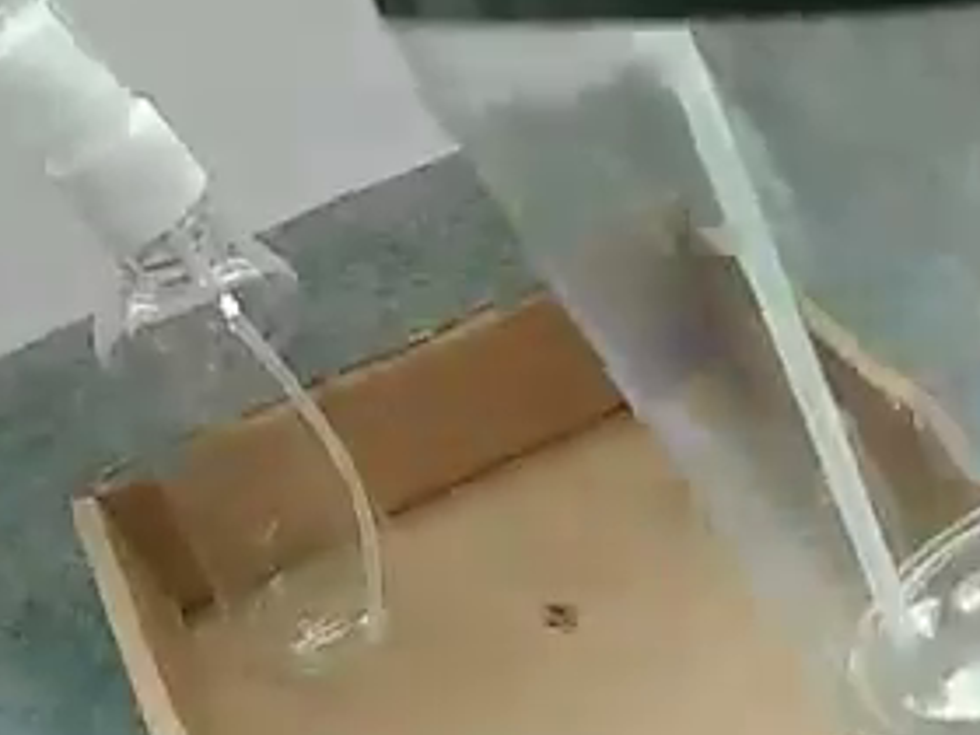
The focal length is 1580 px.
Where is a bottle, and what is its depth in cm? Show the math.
Pixel: (208, 295)
Opposite edges: (100, 361), (294, 280)
Span in pixels = sqrt((294 - 100)^2 + (361 - 280)^2) = 210 px
Actual span ≈ 3.9 cm
Depth = focal length * actual span / span in pixels = 1580 * 3.9 / 210 = 29.3 cm
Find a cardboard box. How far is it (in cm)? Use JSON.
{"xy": [582, 663], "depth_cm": 32.7}
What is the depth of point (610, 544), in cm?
35.1
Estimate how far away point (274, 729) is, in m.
0.331
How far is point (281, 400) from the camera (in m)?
0.305
